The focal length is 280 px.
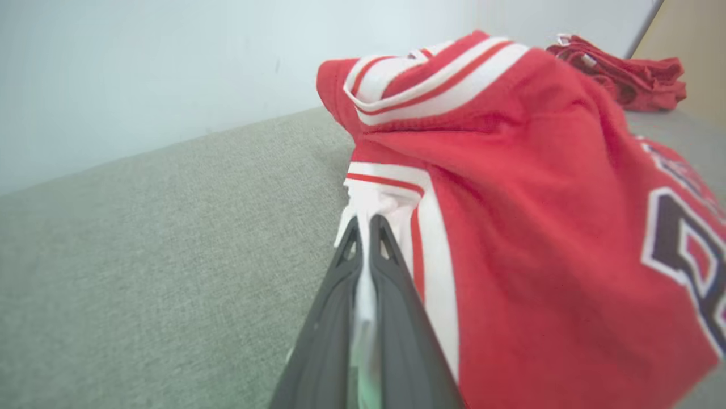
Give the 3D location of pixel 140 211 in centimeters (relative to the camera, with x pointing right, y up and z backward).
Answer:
(-14.5, 0.5, -17.0)

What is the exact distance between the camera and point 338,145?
0.760 ft

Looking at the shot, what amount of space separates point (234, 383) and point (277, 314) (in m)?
0.032

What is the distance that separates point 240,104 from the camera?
404 mm

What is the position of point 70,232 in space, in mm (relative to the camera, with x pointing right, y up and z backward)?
(-181, -9, -156)

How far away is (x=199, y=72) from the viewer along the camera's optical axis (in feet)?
1.153

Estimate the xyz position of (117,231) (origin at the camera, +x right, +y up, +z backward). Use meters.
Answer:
(-0.150, -0.008, -0.158)

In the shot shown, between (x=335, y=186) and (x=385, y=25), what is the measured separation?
39.4cm

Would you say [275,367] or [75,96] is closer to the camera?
[275,367]

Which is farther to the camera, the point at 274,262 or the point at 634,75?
the point at 634,75

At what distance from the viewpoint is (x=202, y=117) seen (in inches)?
15.23

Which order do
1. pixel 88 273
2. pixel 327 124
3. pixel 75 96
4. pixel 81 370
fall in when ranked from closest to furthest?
1. pixel 81 370
2. pixel 88 273
3. pixel 327 124
4. pixel 75 96

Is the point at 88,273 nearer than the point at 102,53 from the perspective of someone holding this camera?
Yes

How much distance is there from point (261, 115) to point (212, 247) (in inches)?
13.36

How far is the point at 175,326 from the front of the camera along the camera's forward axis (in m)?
0.121

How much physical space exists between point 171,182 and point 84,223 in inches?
2.22

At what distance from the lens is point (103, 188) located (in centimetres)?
18.6

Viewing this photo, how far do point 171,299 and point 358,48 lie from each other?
0.455 metres

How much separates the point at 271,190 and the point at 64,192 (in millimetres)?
152

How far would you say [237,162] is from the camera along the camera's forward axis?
0.213 m

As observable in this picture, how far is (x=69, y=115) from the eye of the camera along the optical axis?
0.305m

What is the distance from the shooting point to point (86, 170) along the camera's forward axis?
204 millimetres

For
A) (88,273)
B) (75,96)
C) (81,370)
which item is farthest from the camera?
(75,96)
